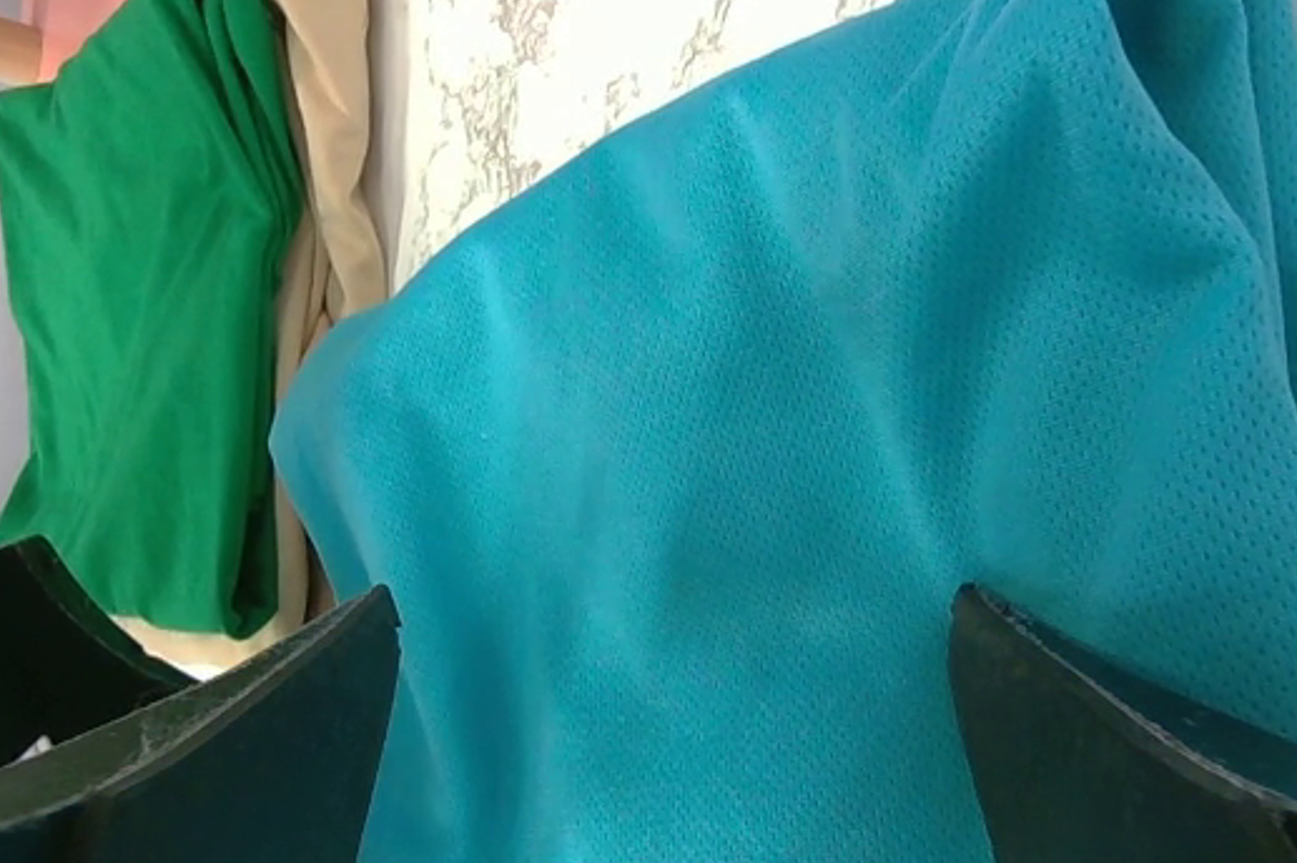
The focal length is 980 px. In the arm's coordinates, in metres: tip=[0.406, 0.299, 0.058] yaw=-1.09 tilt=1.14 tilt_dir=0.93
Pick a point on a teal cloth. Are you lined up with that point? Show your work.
Teal cloth: pixel (839, 480)
Going straight down, the gripper lands at: (750, 613)
Gap right in the picture ≈ 0.018 m
Gap up in the picture ≈ 0.021 m
Picture right, in the arm's axes = (cos(yaw), sin(yaw)) = (cos(-1.09), sin(-1.09)) = (0.462, -0.887)
Picture up, in the arm's axes = (-sin(yaw), cos(yaw)) = (0.887, 0.462)
Move = gap right × picture right + gap up × picture up = 0.018 × (0.462, -0.887) + 0.021 × (0.887, 0.462) = (0.027, -0.006) m
Goal = tip + move = (0.406, 0.299) + (0.027, -0.006) = (0.433, 0.293) m
Distance to move = √(0.027² + (-0.006)²) = 0.028 m
Lined up (within 0.02 m)? 0.028 ≥ 0.02, so no
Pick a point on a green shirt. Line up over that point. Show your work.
Green shirt: pixel (139, 304)
Going straight down, the gripper lands at: (750, 613)
Gap right in the picture ≈ -0.254 m
Gap up in the picture ≈ 0.100 m
Picture right, in the arm's axes = (cos(yaw), sin(yaw)) = (cos(-1.09), sin(-1.09)) = (0.462, -0.887)
Picture up, in the arm's axes = (-sin(yaw), cos(yaw)) = (0.887, 0.462)
Move = gap right × picture right + gap up × picture up = -0.254 × (0.462, -0.887) + 0.100 × (0.887, 0.462) = (-0.029, 0.271) m
Goal = tip + move = (0.406, 0.299) + (-0.029, 0.271) = (0.377, 0.570) m
Distance to move = √((-0.029)² + 0.271²) = 0.273 m
Lined up to begin with (within 0.02 m)? 0.273 ≥ 0.02, so no
